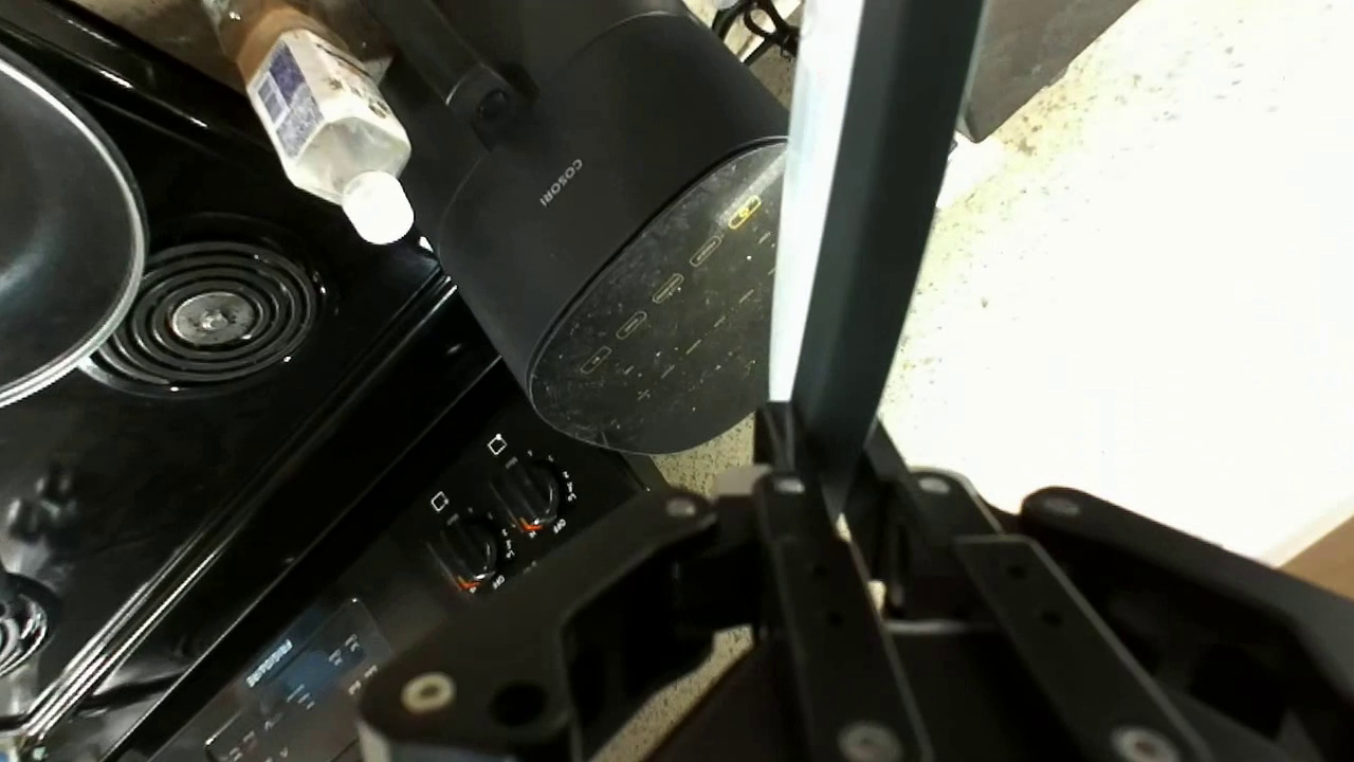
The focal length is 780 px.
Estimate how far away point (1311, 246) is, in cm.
53.6
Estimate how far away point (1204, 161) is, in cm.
57.1
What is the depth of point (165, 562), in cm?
77.8
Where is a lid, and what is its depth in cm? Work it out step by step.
Position in the image: (378, 210)
Edge pixels: (360, 173), (394, 241)
Size in the image = √((394 − 360)² + (241 − 173)²) = 76 px
True size ≈ 3.9 cm
Depth = focal length × true size / size in the image = 780 × 3.9 / 76 = 40.0 cm
